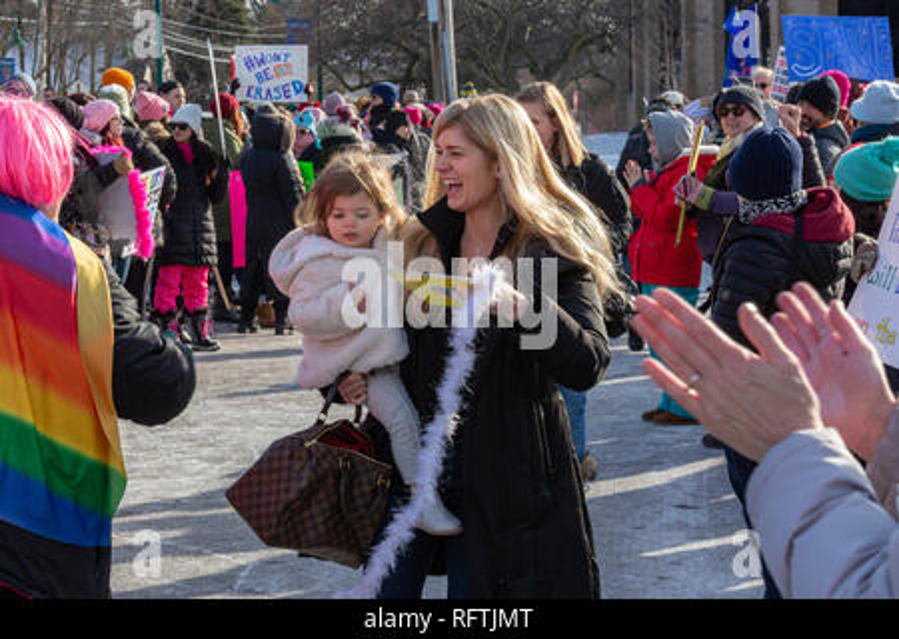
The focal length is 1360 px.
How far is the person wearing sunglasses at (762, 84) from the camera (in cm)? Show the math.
Endpoints: (764, 66), (764, 98)
Real size ≈ 31.9 cm
Size in pixels = 98 − 66 = 32 px
Distance = focal length × real size / size in pixels = 1360 × 31.9 / 32 = 1355.8 cm
